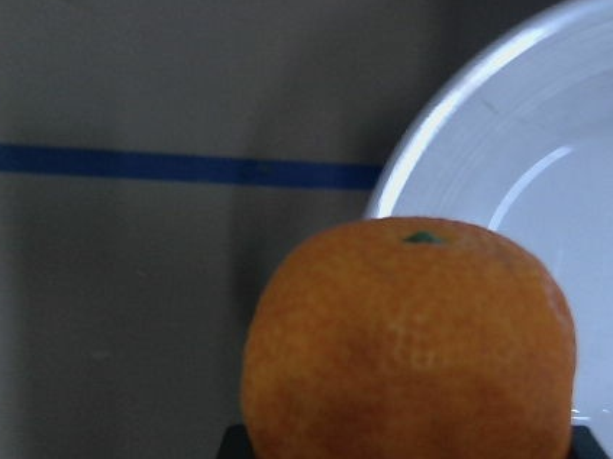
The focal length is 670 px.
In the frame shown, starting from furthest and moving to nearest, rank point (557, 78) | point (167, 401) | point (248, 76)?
point (167, 401) > point (248, 76) > point (557, 78)

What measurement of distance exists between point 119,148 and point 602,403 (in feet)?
0.74

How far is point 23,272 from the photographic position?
0.26m

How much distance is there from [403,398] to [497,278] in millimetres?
33

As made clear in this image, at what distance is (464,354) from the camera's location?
0.13 m

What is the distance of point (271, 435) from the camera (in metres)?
0.14

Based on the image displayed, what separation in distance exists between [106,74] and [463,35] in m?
0.13

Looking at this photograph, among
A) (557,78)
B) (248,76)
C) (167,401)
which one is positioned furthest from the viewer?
(167,401)

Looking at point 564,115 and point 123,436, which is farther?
point 123,436

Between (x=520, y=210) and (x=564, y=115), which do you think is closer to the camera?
(x=564, y=115)

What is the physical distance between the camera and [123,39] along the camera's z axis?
24.0cm

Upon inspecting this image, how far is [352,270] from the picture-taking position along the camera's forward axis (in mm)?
149

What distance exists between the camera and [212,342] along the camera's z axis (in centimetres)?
27.1

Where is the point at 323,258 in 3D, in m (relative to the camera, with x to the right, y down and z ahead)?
(0.004, 0.007, 0.153)

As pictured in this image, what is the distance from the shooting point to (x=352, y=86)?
0.25m

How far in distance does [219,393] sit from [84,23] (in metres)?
0.15

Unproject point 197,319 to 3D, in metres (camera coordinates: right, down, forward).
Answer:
(-0.042, 0.035, 0.268)

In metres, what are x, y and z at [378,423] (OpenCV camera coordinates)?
(0.014, 0.039, 0.134)

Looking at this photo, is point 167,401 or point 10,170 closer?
point 10,170

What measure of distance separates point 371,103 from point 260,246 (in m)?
0.07

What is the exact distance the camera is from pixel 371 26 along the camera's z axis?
0.25 m

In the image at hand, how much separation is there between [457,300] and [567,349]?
1.00 inches

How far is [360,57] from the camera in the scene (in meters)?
0.25
